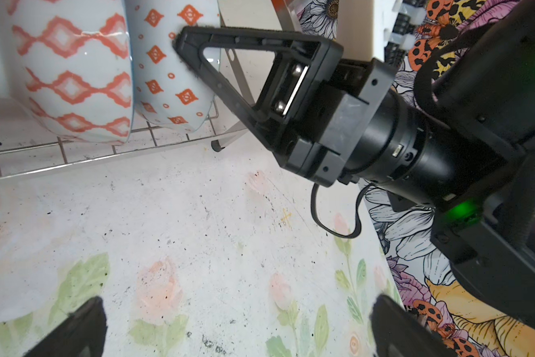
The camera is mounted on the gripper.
Prompt: How far does the hand need to go straight ahead to be even with the grey-green bowl located at (168, 51)? Round it. Answer in a sentence.
Response: Ignoring sideways offset, the grey-green bowl located at (168, 51) is ahead of the fingertips along the gripper's pointing direction by 11 cm.

Prompt: In the camera on the hand, the grey-green bowl located at (168, 51) is how much up or down from the gripper center line? Round it. Answer in a sentence.
Response: In the tool frame, the up-or-down offset from the tool line to the grey-green bowl located at (168, 51) is 7 cm up.

Prompt: how far is the grey-green bowl located at (168, 51) off the gripper centerline, left or right? Round it. Answer in a sentence.
Response: In the left-right direction, the grey-green bowl located at (168, 51) is displaced from the claw by 4 cm left.

